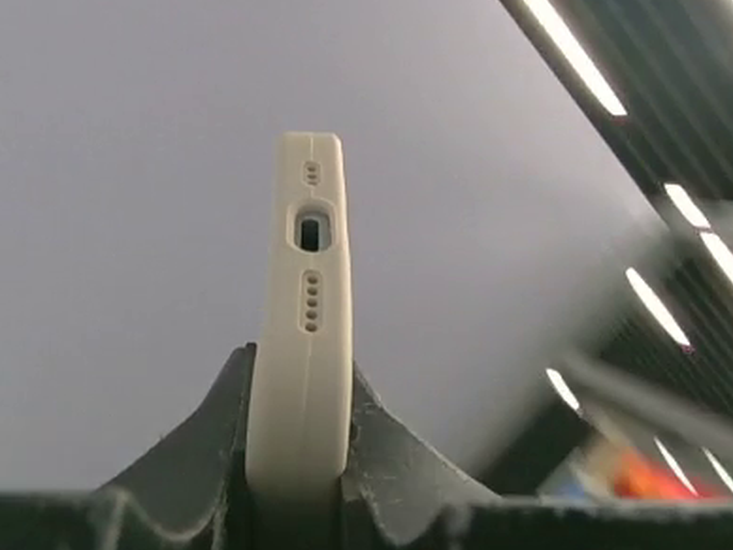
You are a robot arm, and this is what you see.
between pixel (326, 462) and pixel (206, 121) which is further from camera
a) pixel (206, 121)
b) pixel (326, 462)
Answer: a
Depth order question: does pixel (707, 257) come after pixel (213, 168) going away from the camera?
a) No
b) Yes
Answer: b
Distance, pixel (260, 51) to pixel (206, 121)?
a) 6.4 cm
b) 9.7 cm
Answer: b
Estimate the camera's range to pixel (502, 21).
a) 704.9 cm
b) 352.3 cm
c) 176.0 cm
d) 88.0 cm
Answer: d
